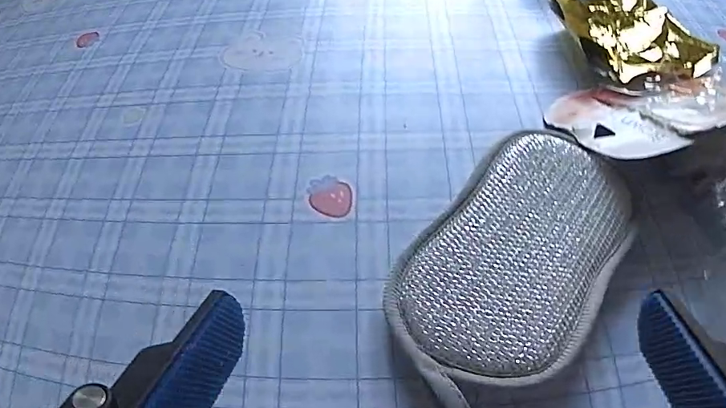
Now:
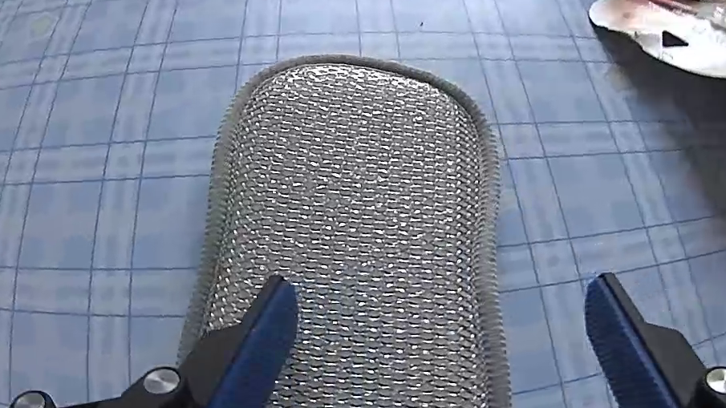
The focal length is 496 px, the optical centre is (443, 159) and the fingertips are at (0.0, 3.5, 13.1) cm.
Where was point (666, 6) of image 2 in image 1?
[606, 102]
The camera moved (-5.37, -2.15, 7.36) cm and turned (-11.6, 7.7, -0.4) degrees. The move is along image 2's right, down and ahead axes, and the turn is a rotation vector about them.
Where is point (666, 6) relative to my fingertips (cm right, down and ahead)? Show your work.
Same point in image 1: (606, 102)
Lens distortion: too large to triangulate
Depth by eye ≈ 23.8 cm
Right of the camera ≈ 12.0 cm
Down from the camera ≈ -8.3 cm
From the fingertips = (right, down, depth) − fingertips = (12.0, -8.3, 23.8) − (0.0, 3.5, 13.1) = (12.0, -11.8, 10.7) cm
Would closing now pinch that exact spot? no
